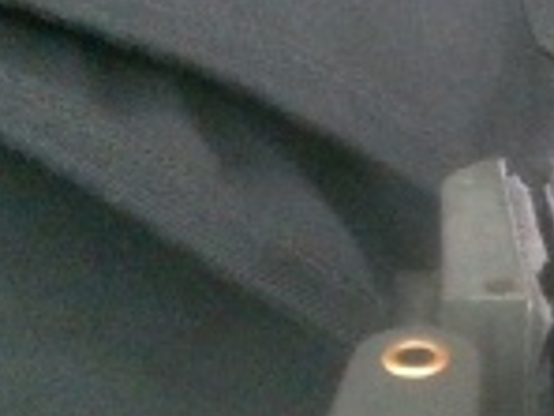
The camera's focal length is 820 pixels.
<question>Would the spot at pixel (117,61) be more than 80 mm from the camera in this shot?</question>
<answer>Yes.</answer>
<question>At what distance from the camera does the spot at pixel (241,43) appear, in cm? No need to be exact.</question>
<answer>17 cm.</answer>
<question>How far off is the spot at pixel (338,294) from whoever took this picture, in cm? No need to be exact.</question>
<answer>14 cm.</answer>
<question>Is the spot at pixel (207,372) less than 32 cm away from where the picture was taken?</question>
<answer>Yes.</answer>
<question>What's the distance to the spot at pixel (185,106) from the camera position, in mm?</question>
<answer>160 mm.</answer>
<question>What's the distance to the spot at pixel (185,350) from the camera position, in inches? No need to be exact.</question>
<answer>6 in.</answer>
